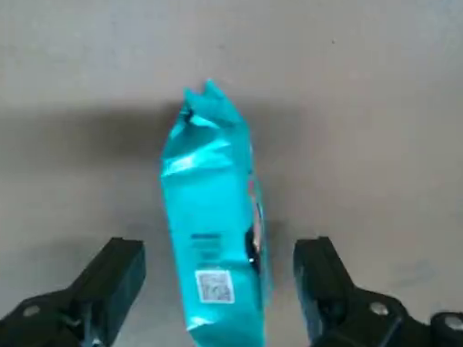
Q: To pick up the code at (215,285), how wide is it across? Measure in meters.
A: 0.015 m.
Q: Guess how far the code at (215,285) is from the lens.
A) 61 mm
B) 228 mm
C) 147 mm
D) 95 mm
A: C)
